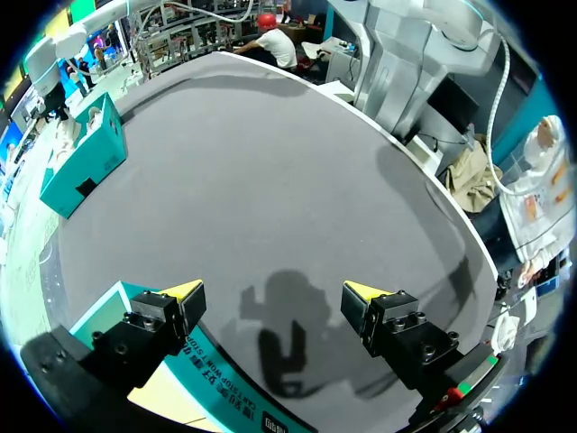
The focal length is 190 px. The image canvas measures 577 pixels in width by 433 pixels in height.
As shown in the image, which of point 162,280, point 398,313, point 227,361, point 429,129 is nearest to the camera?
point 398,313

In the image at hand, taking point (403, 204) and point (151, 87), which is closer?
point (403, 204)

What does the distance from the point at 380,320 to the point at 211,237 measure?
0.972 feet

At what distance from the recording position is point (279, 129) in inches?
16.96

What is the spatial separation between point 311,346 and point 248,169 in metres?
0.34

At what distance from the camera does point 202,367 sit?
159 millimetres

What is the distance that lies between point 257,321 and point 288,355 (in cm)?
7.6

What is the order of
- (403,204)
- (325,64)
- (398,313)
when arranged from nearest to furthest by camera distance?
(398,313)
(403,204)
(325,64)

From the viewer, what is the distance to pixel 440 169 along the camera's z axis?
0.84 m

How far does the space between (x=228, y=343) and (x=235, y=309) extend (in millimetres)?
59

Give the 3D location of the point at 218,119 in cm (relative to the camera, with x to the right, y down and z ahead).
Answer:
(-17.0, -25.8, 44.4)

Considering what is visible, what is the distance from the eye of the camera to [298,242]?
316 millimetres

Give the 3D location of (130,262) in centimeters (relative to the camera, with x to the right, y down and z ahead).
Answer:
(-29.7, 9.0, 27.7)

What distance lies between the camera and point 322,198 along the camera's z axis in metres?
0.35

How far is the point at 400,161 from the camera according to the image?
1.369 feet

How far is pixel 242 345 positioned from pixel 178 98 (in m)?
0.73

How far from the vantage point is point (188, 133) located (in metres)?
0.42

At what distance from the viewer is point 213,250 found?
0.30m

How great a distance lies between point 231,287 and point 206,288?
42 mm

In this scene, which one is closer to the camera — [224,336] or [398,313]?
[398,313]

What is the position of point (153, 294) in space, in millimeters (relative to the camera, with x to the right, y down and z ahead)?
(-60, 37, 69)

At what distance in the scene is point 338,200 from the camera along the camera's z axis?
35.4 centimetres

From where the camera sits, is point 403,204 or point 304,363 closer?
point 304,363
